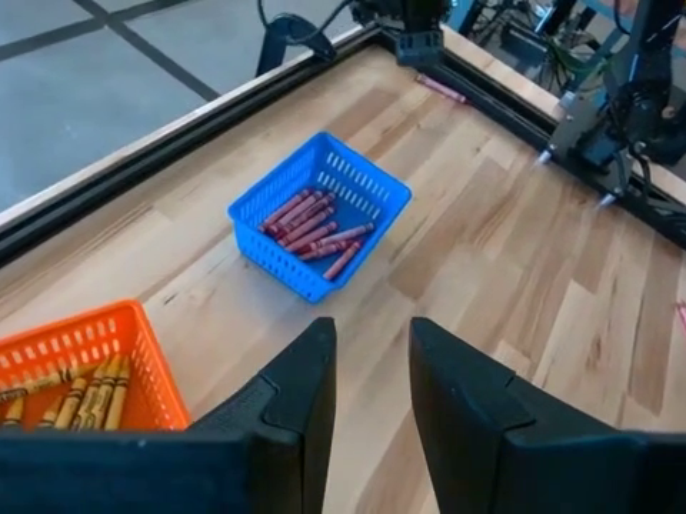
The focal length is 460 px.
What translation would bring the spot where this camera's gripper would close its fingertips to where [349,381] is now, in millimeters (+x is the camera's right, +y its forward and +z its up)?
(-3, 276, -84)

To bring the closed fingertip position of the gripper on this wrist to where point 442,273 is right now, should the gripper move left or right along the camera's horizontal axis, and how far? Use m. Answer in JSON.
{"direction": "right", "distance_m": 0.096}

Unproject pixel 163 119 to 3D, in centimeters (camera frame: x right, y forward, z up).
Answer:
(-66.4, 169.8, 51.0)

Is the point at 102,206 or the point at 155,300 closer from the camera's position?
the point at 155,300

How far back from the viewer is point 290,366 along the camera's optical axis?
0.254 ft

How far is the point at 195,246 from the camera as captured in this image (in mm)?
412

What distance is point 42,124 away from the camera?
1.505m

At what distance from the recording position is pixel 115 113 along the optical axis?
1.641m

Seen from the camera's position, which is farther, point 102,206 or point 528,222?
point 528,222

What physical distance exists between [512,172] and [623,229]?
17.4cm

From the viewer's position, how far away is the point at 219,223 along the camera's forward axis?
435 millimetres

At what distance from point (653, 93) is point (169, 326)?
0.613 metres

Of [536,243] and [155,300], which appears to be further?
[536,243]

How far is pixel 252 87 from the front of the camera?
1.770ft

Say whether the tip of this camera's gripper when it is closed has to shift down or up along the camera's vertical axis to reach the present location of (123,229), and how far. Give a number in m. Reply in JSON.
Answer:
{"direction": "up", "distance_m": 0.044}

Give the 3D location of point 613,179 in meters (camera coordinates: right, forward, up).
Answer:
(0.386, 0.665, 0.111)

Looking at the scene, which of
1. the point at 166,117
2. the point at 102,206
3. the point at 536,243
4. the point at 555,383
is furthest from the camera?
the point at 166,117

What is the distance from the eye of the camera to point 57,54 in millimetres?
1715

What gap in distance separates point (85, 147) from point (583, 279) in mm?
1536

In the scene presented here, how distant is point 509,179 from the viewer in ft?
2.051

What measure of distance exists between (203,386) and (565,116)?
0.660 m

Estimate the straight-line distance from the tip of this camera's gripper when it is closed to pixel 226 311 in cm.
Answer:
29.7

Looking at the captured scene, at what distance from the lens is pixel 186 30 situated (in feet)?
6.774

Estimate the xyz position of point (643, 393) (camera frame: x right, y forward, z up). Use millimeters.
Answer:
(312, 480, -142)

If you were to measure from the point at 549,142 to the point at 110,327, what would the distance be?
0.619 meters

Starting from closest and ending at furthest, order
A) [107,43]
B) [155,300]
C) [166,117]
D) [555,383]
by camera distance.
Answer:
1. [155,300]
2. [555,383]
3. [166,117]
4. [107,43]

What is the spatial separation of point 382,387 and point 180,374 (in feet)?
0.536
